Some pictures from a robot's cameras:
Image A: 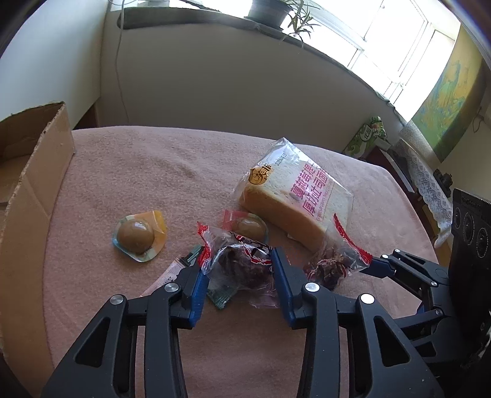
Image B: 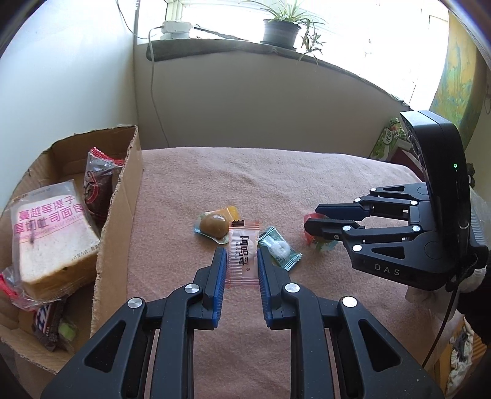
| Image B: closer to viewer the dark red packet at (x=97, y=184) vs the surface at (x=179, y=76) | dark red packet at (x=97, y=184) |
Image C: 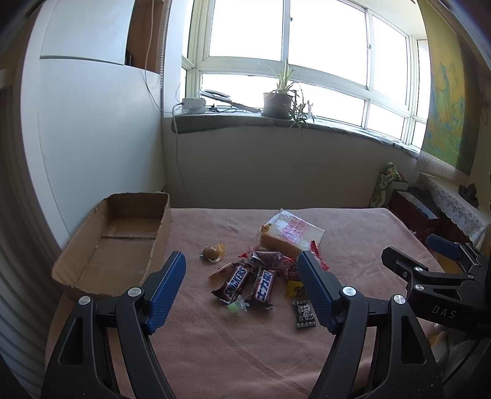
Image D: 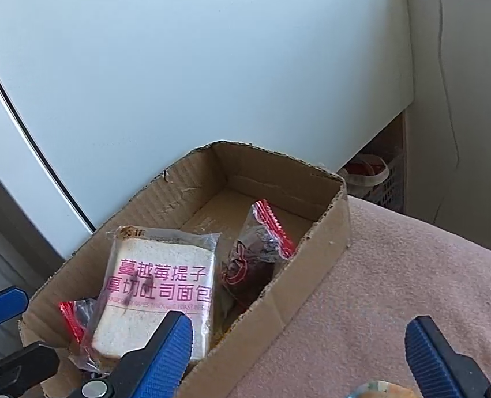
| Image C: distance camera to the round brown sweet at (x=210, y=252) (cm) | 32 |
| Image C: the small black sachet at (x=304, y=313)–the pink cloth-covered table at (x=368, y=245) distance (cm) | 25 |
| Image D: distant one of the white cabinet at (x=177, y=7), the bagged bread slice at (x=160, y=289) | white cabinet |
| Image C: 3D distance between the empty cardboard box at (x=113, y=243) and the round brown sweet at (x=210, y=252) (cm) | 21 |
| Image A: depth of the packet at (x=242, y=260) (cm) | 11 |
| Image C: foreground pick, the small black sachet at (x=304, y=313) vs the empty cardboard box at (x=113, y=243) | small black sachet |
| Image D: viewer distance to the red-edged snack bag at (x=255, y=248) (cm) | 24 |
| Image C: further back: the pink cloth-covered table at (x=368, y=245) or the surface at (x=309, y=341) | pink cloth-covered table at (x=368, y=245) |
